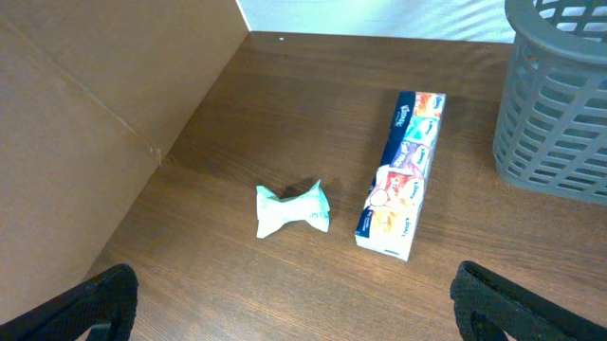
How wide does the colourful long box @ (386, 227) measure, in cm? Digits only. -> 6.7
